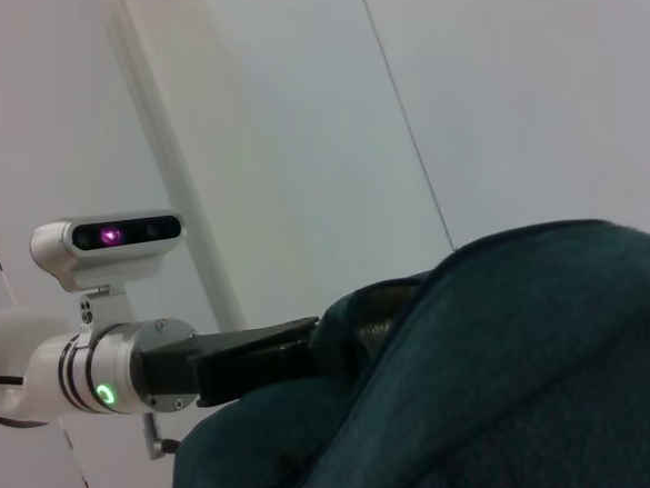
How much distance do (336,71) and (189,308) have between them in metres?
0.724

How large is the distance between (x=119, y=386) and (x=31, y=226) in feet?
3.383

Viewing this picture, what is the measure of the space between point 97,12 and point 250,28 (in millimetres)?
602

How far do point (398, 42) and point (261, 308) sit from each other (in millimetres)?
668

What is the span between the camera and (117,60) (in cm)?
137.7

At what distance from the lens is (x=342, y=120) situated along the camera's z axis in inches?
32.00

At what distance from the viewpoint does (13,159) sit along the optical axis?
1.323 m

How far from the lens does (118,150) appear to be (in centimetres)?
136.1

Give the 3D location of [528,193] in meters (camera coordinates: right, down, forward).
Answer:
(0.183, -0.045, 0.610)

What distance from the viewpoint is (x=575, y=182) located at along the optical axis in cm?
56.3

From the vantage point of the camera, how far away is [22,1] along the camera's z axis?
1.341 metres

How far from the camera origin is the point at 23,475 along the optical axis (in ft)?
4.285

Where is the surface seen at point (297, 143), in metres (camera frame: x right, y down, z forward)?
(-0.038, -0.138, 0.926)

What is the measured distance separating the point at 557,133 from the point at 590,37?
0.084 metres

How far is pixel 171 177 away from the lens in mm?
1379

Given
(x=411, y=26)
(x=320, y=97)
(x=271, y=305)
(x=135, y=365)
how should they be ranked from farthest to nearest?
(x=271, y=305) > (x=320, y=97) > (x=411, y=26) > (x=135, y=365)

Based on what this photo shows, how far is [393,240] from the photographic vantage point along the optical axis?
0.813 meters

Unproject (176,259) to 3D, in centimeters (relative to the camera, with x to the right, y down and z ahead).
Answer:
(-30.3, 3.2, 136.7)

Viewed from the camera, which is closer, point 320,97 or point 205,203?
point 320,97

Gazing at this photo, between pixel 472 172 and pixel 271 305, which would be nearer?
pixel 472 172

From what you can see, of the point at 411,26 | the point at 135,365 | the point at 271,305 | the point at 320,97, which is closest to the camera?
the point at 135,365

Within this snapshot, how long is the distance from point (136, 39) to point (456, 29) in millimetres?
883

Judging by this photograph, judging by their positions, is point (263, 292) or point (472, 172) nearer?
point (472, 172)
